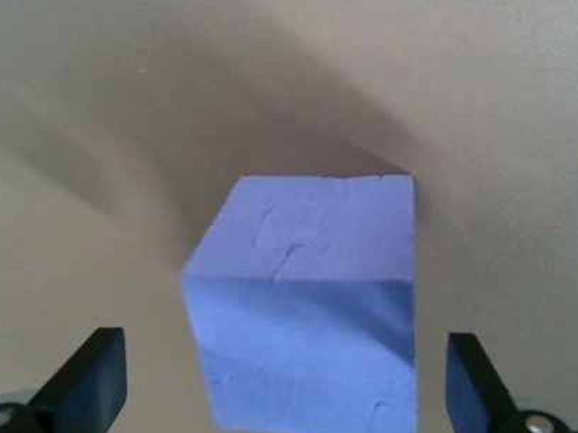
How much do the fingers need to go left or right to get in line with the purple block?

0.5 centimetres right

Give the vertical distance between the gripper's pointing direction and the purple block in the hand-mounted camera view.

3.3 centimetres up

